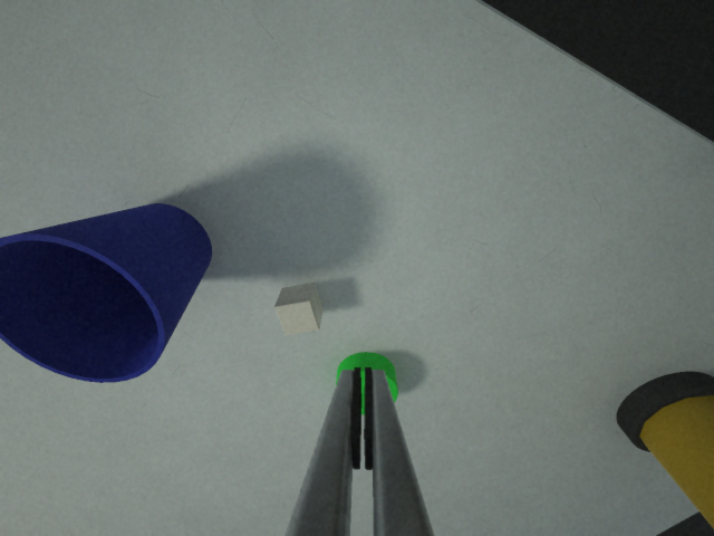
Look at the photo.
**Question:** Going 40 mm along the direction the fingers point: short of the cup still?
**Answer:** yes

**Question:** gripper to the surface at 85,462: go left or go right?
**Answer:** left

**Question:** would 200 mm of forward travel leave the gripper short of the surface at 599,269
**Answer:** no

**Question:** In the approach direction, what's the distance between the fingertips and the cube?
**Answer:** 116 mm

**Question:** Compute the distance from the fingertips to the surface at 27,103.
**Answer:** 254 mm

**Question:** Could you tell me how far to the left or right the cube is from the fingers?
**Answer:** 45 mm to the left

